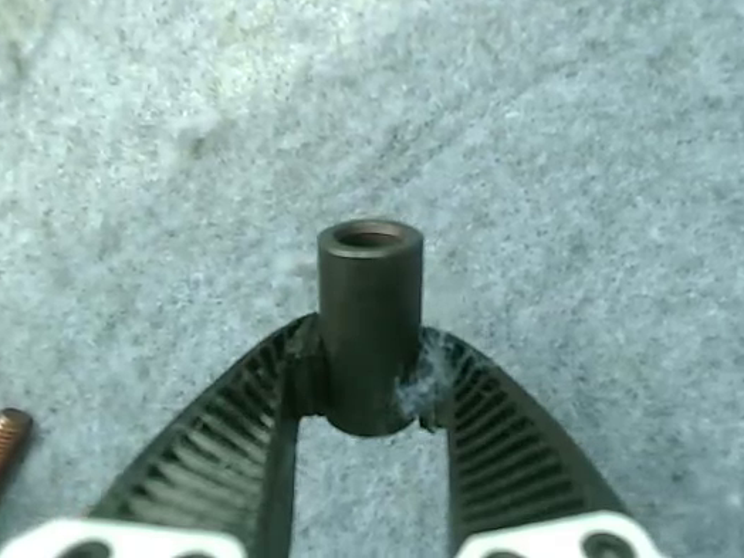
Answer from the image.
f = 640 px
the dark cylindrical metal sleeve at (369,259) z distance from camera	10 cm
